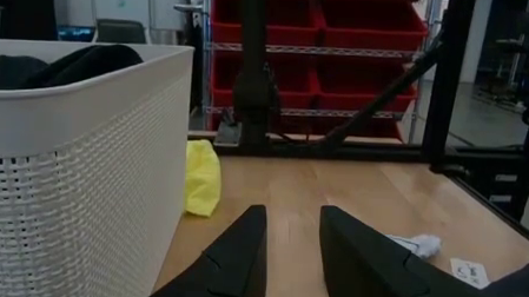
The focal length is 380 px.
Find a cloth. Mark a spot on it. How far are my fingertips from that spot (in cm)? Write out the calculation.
Where the fingertips would meet: pixel (298, 224), depth ≈ 11.0 cm
Cloth: pixel (204, 166), depth ≈ 57.3 cm
Ahead = object depth - fingertip depth = 57.3 - 11.0 = 46.3 cm
Right of the fingertips ≈ -9.8 cm
Down from the fingertips ≈ -0.5 cm
Distance = √(ahead² + right² + down²) = √(46.3² + (-9.8)² + (-0.5)²) = 47.3 cm
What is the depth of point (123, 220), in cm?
26.0
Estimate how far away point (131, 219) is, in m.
0.280
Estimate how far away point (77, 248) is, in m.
0.191
